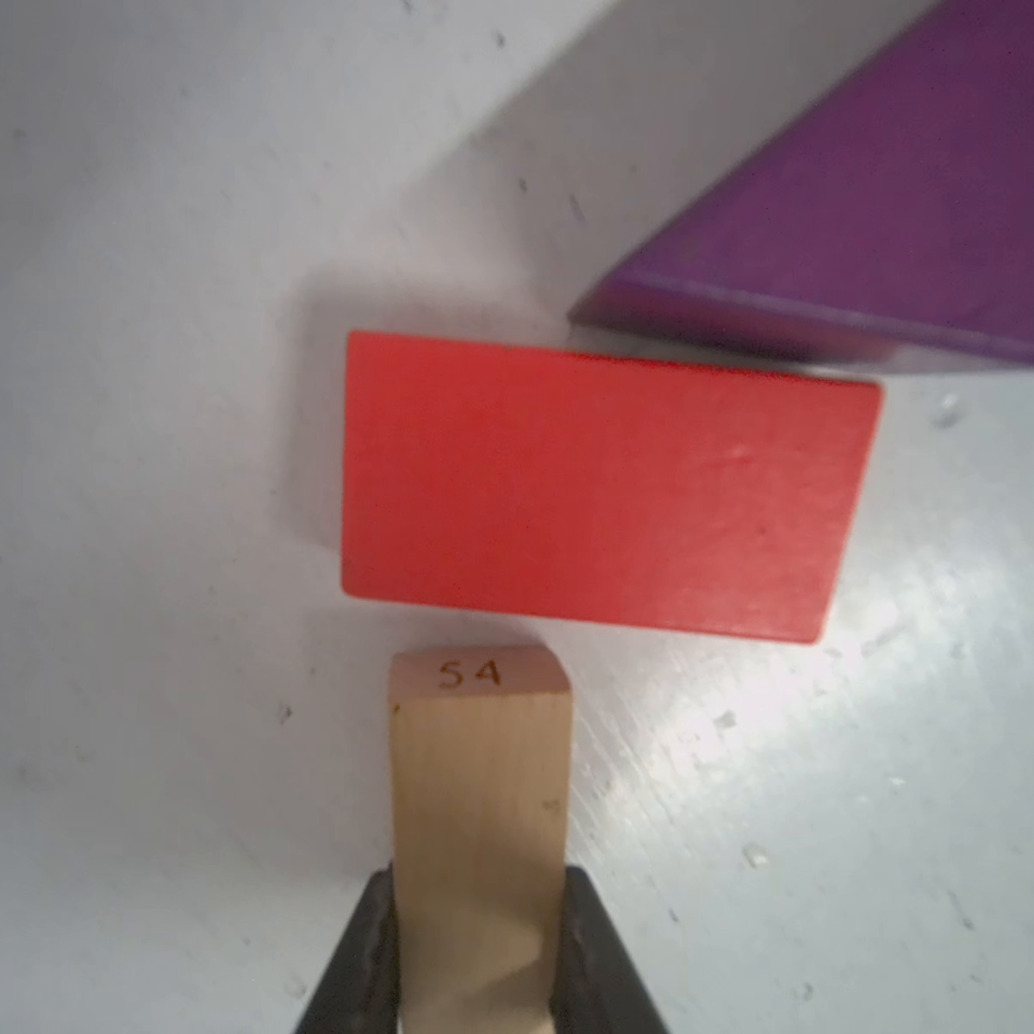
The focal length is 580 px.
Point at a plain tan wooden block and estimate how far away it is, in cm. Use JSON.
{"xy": [447, 892], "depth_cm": 7.6}
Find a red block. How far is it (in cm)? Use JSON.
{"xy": [563, 486], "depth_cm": 6.6}
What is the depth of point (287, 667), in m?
0.09
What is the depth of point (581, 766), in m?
0.09
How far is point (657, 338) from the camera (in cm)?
7.2
